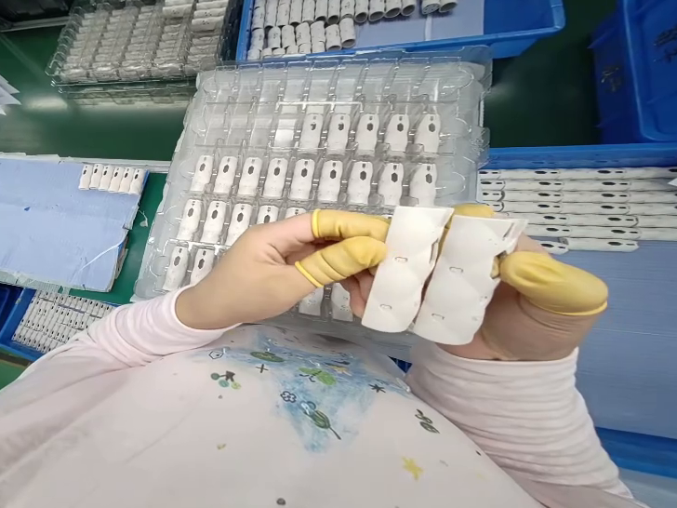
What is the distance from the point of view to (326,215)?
0.524 feet

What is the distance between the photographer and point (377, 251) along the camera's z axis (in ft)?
0.507

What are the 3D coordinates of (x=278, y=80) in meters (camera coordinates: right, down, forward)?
(-0.074, -0.340, 0.425)

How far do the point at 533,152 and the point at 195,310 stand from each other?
29.37 inches

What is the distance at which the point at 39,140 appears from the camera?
1.036 meters

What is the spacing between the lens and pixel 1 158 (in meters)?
0.446

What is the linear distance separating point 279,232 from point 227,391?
0.146 metres

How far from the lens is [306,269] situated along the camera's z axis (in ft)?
0.521

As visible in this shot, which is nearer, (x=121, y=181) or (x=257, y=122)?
(x=257, y=122)

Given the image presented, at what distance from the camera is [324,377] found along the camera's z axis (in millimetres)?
249

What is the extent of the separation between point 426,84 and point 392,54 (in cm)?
6.8

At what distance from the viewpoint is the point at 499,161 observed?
0.708 m

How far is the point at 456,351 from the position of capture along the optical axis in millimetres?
241

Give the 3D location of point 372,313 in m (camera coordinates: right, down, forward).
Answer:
(0.013, 0.038, 0.171)

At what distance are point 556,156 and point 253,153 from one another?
22.06 inches

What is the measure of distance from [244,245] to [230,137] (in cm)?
33.0

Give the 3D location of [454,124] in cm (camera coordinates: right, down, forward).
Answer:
(12.8, -21.0, 45.1)

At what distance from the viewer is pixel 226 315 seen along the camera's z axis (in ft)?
0.546

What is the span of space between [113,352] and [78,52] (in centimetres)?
101.4
